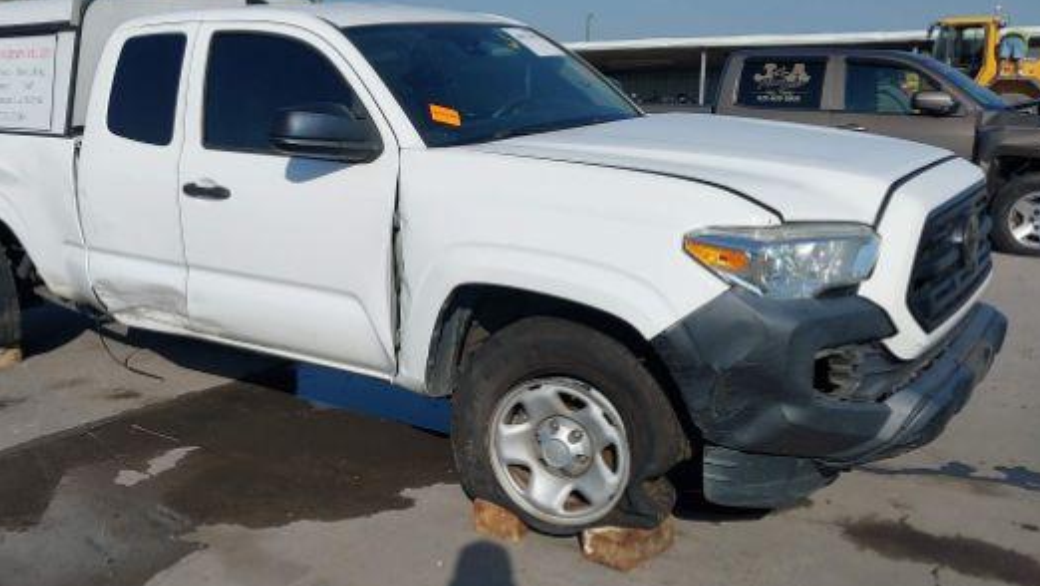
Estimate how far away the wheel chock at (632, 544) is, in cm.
391.8
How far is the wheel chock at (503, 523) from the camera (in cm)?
416.4
